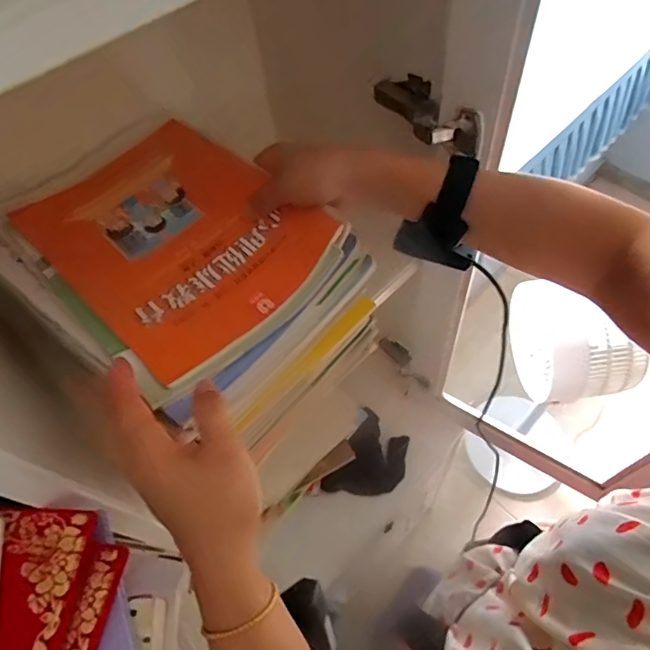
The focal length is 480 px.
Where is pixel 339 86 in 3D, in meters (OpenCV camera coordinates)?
(0.015, -0.235, 0.463)

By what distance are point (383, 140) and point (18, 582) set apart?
45.7 cm

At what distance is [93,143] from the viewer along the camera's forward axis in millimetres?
514

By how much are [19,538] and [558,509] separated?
1.488 meters

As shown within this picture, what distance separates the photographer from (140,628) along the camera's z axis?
1.012 feet

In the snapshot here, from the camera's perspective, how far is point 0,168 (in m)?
0.476

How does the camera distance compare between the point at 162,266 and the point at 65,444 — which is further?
the point at 65,444

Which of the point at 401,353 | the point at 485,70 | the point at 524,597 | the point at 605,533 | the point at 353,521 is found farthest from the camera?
the point at 353,521

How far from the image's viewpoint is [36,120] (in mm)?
478

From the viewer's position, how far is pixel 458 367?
1192 millimetres

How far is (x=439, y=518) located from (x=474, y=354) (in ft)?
2.042

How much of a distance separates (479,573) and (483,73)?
42.3 centimetres

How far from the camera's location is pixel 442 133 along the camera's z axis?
1.314ft

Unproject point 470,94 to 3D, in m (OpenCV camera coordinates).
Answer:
(0.115, -0.180, 0.361)

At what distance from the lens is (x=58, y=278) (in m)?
0.406

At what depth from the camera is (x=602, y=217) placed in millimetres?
311

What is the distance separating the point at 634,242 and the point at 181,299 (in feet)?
1.089

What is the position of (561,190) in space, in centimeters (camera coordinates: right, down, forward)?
(16.8, -9.6, 32.5)

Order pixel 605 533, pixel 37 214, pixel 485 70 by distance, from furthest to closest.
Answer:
pixel 37 214 > pixel 485 70 > pixel 605 533

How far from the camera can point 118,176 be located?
48.1 cm

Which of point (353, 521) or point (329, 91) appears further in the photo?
point (353, 521)

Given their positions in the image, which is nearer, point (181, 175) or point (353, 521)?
point (181, 175)

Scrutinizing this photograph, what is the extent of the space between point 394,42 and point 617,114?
1.570 meters
